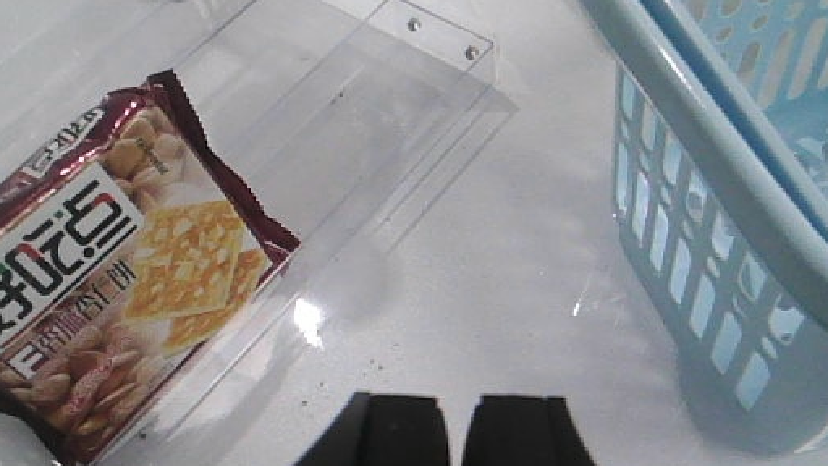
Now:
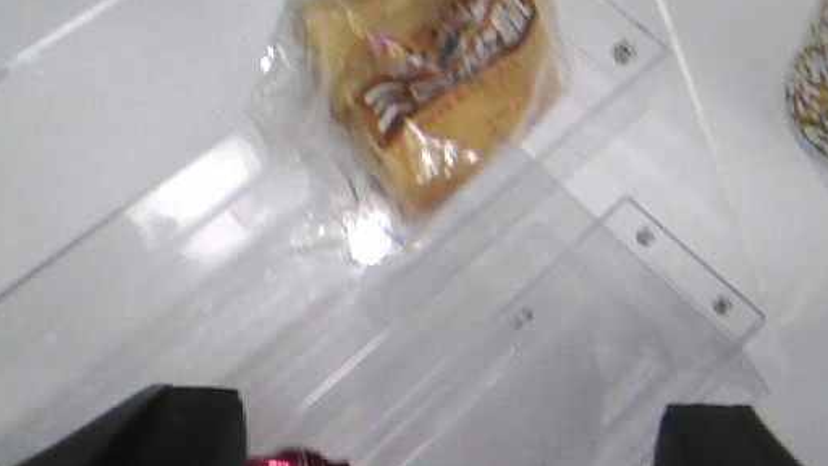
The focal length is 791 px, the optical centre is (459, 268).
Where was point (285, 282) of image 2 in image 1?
hidden
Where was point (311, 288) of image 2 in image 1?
hidden
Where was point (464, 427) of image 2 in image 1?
[300, 168]
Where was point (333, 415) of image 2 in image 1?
hidden
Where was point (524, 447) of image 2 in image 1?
[346, 172]
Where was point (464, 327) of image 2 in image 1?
[294, 110]
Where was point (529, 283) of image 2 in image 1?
[339, 77]
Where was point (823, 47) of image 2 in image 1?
out of view
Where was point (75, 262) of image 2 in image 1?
out of view
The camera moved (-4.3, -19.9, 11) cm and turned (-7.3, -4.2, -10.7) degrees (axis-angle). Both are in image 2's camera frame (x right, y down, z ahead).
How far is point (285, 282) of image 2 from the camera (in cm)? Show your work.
In image 1: hidden, so can't triangulate
Estimated depth ≈ 37.8 cm
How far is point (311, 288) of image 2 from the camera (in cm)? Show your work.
In image 1: hidden, so can't triangulate
Estimated depth ≈ 37.6 cm
